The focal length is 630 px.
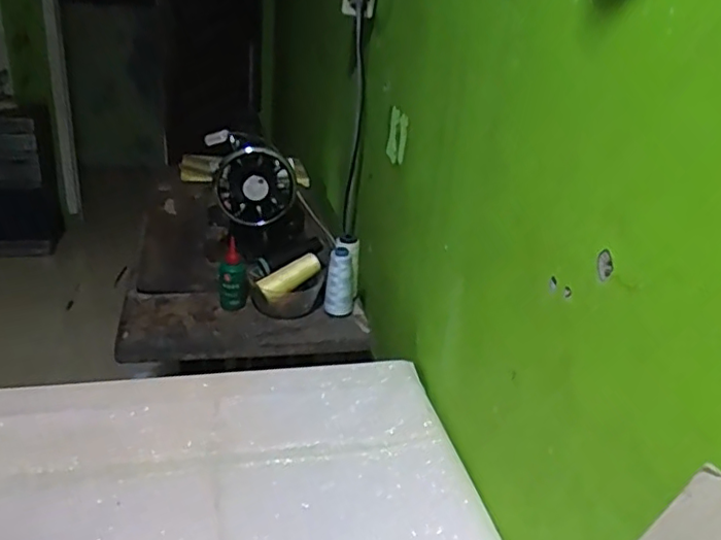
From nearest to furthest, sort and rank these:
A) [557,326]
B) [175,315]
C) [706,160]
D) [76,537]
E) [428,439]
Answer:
[706,160], [557,326], [76,537], [428,439], [175,315]

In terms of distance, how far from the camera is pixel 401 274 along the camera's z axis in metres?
1.010

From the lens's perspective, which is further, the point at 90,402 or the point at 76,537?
the point at 90,402

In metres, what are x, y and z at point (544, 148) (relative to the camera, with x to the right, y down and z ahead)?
(0.161, -0.106, 0.554)

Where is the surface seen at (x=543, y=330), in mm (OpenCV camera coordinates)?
(164, 54, 569)

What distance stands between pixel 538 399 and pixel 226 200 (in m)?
0.676

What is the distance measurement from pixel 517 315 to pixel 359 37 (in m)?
0.605

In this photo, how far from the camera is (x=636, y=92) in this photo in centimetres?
43.5

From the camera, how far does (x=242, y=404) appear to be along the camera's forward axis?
814mm

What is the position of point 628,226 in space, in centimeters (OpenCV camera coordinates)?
(19.1, -3.1, 45.1)

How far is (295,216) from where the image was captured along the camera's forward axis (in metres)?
1.097

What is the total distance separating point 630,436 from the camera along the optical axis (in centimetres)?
45.4

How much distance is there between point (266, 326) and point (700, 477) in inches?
27.81

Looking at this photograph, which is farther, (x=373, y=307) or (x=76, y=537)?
(x=373, y=307)

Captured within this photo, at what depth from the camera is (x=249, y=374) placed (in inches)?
34.12

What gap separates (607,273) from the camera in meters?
0.477

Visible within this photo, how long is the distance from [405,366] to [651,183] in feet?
1.711

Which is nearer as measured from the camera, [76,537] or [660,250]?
[660,250]

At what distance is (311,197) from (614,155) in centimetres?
107.8

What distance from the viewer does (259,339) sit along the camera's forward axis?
38.15 inches

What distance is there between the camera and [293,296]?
3.263ft

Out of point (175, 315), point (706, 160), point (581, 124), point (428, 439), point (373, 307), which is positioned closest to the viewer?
point (706, 160)

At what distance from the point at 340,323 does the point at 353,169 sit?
28.7 cm
